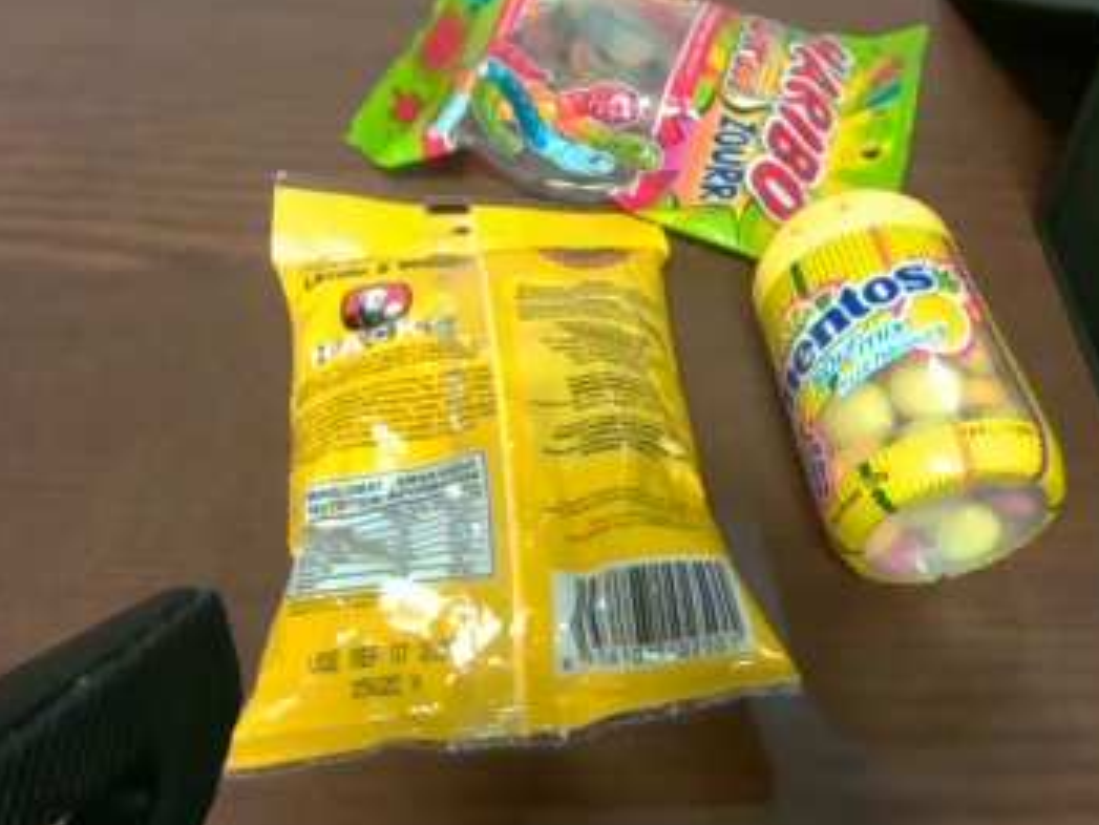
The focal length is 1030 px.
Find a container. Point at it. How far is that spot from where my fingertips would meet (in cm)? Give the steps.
Where the fingertips would meet: at (691, 648), depth ≈ 9.5 cm
Container: at (930, 455), depth ≈ 21.8 cm
Forward = object depth - fingertip depth = 21.8 - 9.5 = 12.3 cm
Right of the fingertips ≈ 5.0 cm
Down from the fingertips ≈ 0.2 cm
Total distance = √(forward² + right² + down²) = √(12.3² + 5.0² + 0.2²) = 13.3 cm
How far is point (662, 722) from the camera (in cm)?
22.6
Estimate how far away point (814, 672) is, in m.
0.237
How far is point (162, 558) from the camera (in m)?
0.239
